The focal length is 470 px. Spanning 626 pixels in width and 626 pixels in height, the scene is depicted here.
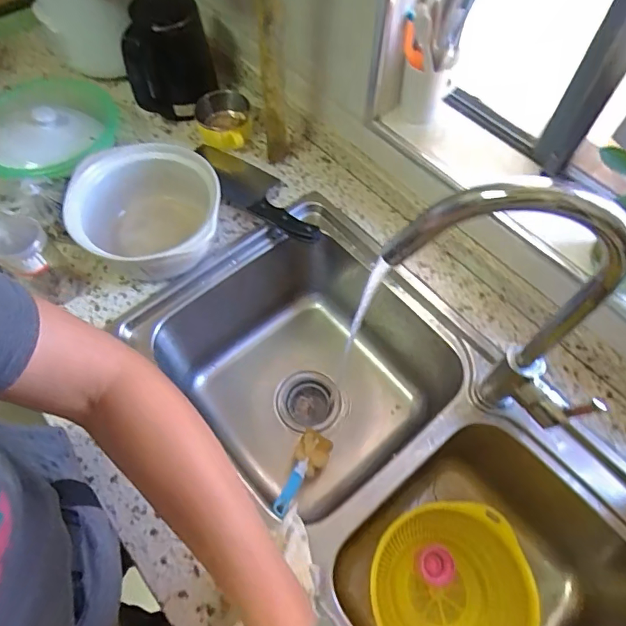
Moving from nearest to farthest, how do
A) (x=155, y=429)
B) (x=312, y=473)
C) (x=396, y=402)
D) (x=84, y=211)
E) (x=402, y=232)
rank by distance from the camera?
(x=155, y=429), (x=402, y=232), (x=84, y=211), (x=312, y=473), (x=396, y=402)

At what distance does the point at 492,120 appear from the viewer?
0.689 metres

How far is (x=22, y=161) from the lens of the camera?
732mm

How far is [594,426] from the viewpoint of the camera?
1.985ft

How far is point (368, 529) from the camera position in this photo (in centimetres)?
70.5

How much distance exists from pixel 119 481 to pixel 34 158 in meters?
0.523

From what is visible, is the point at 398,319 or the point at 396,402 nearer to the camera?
the point at 398,319

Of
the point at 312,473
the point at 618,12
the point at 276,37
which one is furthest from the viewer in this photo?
the point at 312,473

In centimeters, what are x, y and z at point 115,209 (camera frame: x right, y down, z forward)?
(-29.3, -15.4, 69.9)

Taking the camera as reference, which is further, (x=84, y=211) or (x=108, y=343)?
(x=84, y=211)

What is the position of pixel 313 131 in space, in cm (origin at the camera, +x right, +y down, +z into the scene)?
(0.2, -31.3, 81.1)

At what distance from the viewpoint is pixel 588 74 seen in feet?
1.820

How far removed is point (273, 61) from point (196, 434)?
52.3 cm

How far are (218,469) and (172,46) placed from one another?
0.697m

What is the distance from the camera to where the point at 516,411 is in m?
0.611

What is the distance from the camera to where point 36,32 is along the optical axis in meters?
0.929

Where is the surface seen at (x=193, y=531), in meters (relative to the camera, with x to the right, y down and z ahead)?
(-0.079, 0.144, 0.311)

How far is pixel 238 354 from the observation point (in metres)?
0.856

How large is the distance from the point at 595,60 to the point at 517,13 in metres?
0.446

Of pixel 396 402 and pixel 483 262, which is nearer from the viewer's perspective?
pixel 483 262

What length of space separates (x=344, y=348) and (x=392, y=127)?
38.2 cm

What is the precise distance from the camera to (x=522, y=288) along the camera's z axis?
65.5 cm

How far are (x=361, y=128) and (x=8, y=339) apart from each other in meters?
0.609
